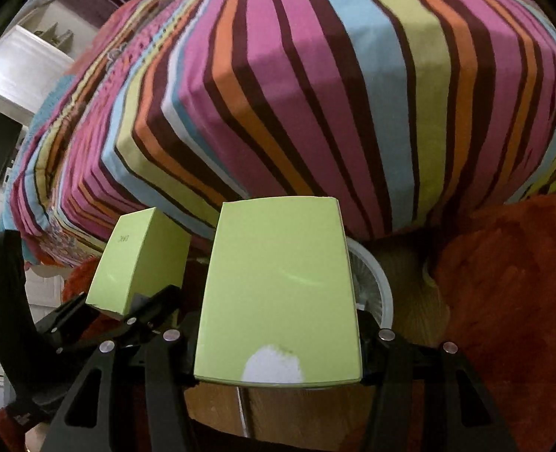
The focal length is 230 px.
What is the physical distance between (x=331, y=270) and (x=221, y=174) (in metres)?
0.164

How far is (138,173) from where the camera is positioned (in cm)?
20.6

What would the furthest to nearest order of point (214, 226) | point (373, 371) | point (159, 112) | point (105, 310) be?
1. point (214, 226)
2. point (159, 112)
3. point (105, 310)
4. point (373, 371)

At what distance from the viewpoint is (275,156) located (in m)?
0.190

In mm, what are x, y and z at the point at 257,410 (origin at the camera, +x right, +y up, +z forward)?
(-62, -542, 506)

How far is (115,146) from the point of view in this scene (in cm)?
18.5

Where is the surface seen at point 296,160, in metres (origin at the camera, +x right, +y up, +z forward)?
(0.016, 0.057, 0.195)

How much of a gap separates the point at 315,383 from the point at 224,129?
0.172m

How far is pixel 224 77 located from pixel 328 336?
16.3 cm

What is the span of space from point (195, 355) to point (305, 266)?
0.172ft

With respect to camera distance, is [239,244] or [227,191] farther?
[227,191]

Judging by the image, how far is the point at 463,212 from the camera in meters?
0.262

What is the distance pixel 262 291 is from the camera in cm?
8.0

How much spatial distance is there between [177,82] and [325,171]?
157 mm

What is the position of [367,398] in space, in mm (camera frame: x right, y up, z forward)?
(220, -420, 408)

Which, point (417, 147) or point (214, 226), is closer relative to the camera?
point (417, 147)

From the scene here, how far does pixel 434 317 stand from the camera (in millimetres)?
403

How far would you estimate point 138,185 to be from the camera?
0.730 ft

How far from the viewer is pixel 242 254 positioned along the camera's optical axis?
91 mm

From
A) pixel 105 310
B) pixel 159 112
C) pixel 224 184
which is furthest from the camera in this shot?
pixel 224 184

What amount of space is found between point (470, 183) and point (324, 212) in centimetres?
23.5

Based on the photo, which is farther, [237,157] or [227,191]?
[227,191]

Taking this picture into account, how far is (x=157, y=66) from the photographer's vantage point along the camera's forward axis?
0.174 m
